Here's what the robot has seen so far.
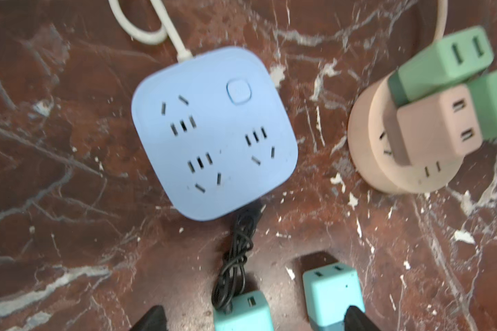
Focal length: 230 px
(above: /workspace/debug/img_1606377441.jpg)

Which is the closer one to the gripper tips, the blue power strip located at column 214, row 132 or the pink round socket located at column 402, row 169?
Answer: blue power strip
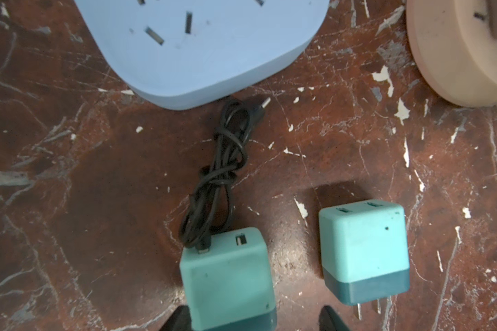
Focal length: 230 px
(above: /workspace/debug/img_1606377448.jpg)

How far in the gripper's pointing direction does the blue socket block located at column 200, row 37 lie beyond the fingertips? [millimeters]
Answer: 44
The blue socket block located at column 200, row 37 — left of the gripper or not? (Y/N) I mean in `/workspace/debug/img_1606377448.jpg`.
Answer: Y
